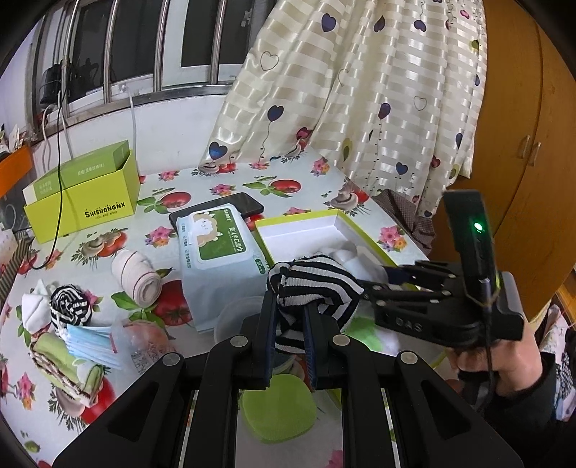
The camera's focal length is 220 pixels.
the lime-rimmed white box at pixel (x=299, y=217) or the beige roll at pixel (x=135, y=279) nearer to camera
The beige roll
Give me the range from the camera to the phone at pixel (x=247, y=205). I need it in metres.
0.397 m
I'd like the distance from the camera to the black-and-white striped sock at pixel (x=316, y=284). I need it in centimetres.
11.4 cm
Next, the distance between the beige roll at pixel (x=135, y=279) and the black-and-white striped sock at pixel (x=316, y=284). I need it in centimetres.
20.1 cm
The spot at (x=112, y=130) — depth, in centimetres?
36.3 cm
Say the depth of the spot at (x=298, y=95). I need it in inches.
17.3 in
